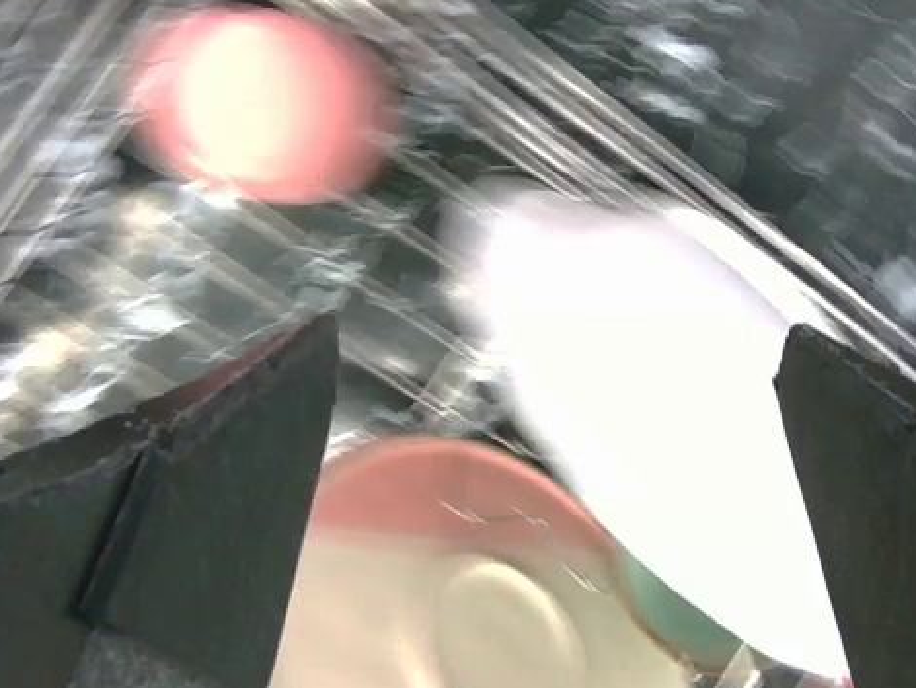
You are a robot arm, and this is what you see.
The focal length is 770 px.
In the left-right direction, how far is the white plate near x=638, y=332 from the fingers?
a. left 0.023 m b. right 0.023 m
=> b
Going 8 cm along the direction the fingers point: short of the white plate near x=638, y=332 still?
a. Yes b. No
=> b
